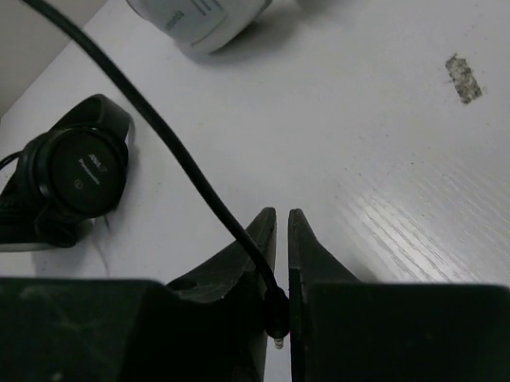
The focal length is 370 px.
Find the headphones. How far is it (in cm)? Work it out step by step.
Location: (67, 181)
Edge pixels: (25, 146), (91, 218)
Apparent size = √((91 − 25)² + (218 − 146)²) = 98 px
Actual size ≈ 6.4 cm
Distance from the camera = focal length × actual size / apparent size = 370 × 6.4 / 98 = 24.2 cm
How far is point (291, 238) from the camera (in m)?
0.11
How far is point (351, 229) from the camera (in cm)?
17.4
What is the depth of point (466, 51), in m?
0.18
